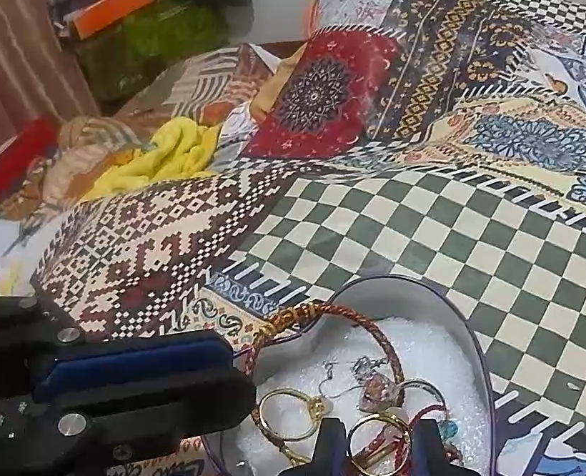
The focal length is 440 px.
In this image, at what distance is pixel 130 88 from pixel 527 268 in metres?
1.691

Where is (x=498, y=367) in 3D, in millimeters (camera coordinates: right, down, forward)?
(83, 51, 159)

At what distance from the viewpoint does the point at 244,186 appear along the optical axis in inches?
11.43

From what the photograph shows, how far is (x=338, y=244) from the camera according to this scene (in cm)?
22.3

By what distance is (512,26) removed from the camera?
0.496 metres

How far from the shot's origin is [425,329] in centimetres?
15.3

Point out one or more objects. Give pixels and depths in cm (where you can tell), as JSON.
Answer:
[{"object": "braided bracelet", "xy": [364, 327]}, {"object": "gold ring", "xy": [377, 442]}, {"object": "tin", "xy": [460, 324], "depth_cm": 14.4}]

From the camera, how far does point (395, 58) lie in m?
0.509

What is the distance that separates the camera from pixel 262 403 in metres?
0.148

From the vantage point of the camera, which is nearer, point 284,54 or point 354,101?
point 354,101

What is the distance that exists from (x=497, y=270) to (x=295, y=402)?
112 mm

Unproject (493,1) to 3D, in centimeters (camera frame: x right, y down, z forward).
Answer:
(27.8, -38.0, 55.8)

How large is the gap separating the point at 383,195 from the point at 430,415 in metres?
0.129

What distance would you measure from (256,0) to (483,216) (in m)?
1.664

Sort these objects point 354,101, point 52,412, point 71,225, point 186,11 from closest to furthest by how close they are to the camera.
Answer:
point 52,412
point 71,225
point 354,101
point 186,11

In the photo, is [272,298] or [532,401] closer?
[532,401]

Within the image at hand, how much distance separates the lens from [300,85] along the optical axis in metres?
0.576

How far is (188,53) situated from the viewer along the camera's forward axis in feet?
5.172
